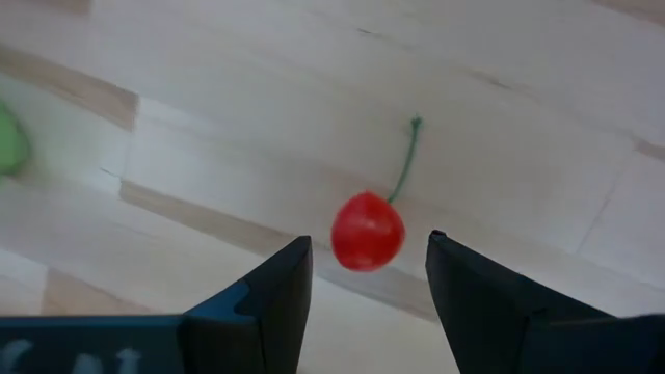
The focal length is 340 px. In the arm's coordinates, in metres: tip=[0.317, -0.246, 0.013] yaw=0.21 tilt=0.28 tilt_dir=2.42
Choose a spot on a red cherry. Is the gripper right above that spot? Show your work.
Red cherry: at (366, 231)
Where the gripper would land: (367, 249)
Error right in the image ~ 0.000 m
Error up in the image ~ 0.006 m
Image right, in the arm's axes = (cos(yaw), sin(yaw)) = (cos(0.21), sin(0.21)) = (0.978, 0.208)
Image up, in the arm's axes = (-sin(yaw), cos(yaw)) = (-0.208, 0.978)
Move = error right * image right + error up * image up = 0.000 * (0.978, 0.208) + 0.006 * (-0.208, 0.978) = (-0.001, 0.006) m
Target = tip + move = (0.317, -0.246) + (-0.001, 0.006) = (0.316, -0.240) m
Length of the move = sqrt((-0.001)**2 + 0.006**2) = 0.006 m
Lined up (within 0.02 m)? 0.006 < 0.02, so yes
